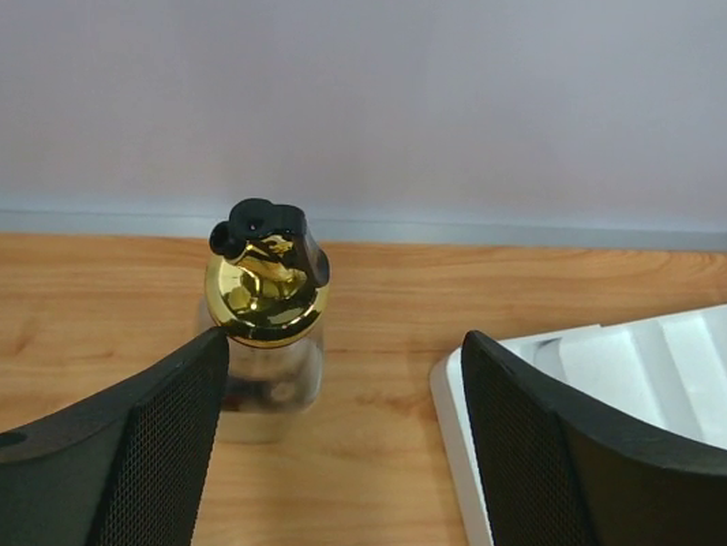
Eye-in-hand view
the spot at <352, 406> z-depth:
40.1 centimetres
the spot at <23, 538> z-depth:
5.8 centimetres
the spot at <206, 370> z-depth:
13.1 centimetres
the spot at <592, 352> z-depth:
45.3 centimetres
